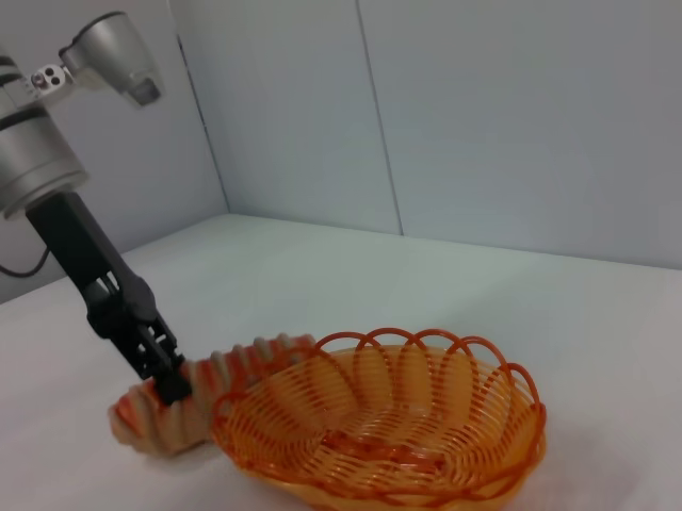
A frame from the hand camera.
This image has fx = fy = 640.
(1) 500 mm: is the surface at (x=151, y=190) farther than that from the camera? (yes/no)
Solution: Yes
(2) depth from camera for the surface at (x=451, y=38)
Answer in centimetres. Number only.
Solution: 58.1
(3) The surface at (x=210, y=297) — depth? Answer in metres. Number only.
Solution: 0.717
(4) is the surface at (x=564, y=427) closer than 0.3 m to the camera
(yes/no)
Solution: No
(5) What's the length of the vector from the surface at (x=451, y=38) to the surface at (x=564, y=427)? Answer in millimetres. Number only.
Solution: 361
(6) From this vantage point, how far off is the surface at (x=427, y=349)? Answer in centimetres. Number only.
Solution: 40.4
